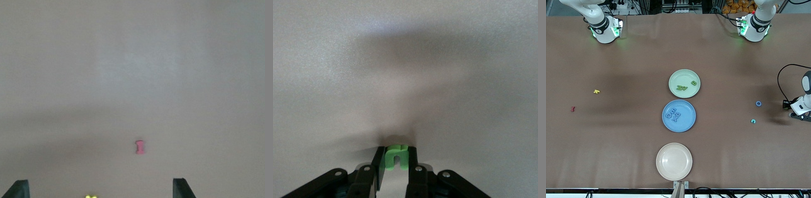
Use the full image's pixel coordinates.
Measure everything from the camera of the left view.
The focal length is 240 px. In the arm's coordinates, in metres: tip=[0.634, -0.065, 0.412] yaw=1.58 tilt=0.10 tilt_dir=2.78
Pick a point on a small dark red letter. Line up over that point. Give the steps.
Small dark red letter: at (140, 146)
Spot straight below the gripper: (105, 115)
Gap right in the picture ≈ 0.084 m
Gap up in the picture ≈ -0.077 m
Picture right, in the arm's axes = (cos(yaw), sin(yaw)) = (cos(1.58), sin(1.58)) = (-0.009, 1.000)
Picture up, in the arm's axes = (-sin(yaw), cos(yaw)) = (-1.000, -0.009)
Move = gap right * picture right + gap up * picture up = 0.084 * (-0.009, 1.000) + (-0.077) * (-1.000, -0.009) = (0.076, 0.085) m
Goal = tip + move = (0.634, -0.065) + (0.076, 0.085) = (0.710, 0.020) m
Distance to move = sqrt(0.076^2 + 0.085^2) = 0.114 m
Lined up before moving (within 0.02 m)? 0.114 >= 0.02, so no
